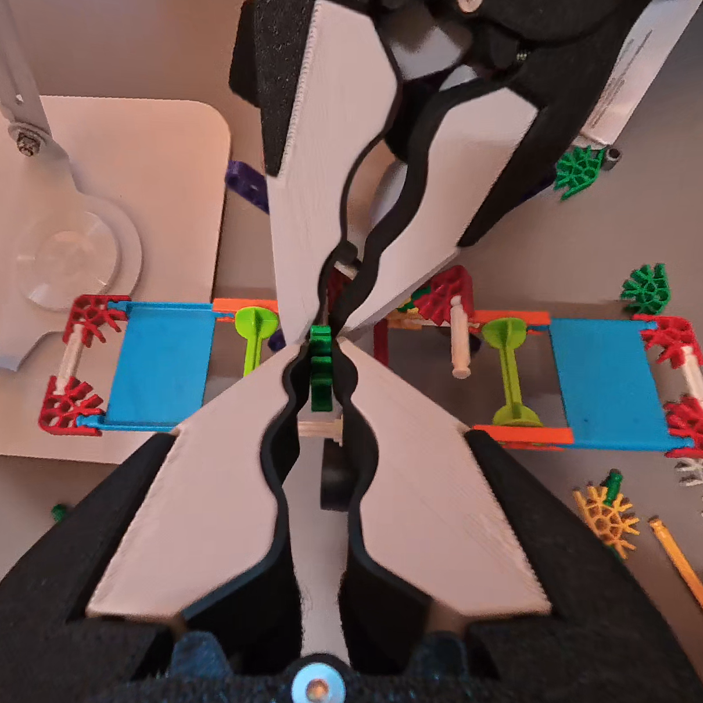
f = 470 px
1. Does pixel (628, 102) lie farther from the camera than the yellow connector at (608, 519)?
Yep
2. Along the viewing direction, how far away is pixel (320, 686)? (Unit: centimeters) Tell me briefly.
The camera sees pixel (320, 686) at a depth of 5 centimeters.
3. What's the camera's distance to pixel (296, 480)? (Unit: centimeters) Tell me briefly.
The camera is separated from pixel (296, 480) by 25 centimeters.
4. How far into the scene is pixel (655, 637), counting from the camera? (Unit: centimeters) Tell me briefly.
Relative to the camera, pixel (655, 637) sits at a depth of 6 centimeters.
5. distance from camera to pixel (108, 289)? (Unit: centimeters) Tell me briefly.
The range from the camera to pixel (108, 289) is 27 centimeters.
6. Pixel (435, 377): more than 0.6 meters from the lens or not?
Nope
